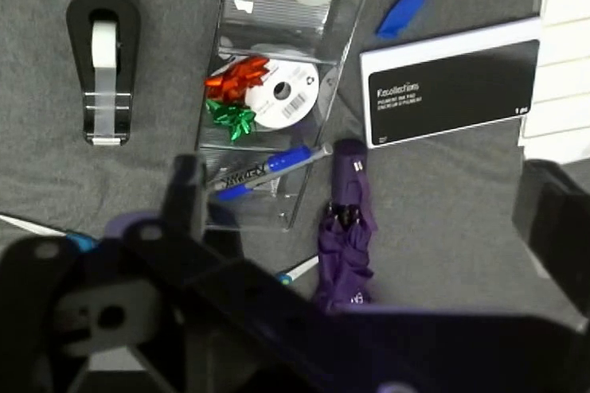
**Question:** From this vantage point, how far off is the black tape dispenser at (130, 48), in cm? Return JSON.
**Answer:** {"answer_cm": 52.7}

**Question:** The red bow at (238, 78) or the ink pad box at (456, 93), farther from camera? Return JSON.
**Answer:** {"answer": "ink pad box"}

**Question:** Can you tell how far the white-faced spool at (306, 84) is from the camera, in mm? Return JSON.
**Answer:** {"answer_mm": 597}

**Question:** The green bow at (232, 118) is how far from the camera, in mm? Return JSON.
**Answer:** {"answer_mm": 588}

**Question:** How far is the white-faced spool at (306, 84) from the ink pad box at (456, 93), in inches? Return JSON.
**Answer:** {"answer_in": 7.4}

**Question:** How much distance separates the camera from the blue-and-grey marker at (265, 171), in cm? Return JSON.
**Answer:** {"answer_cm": 65.5}

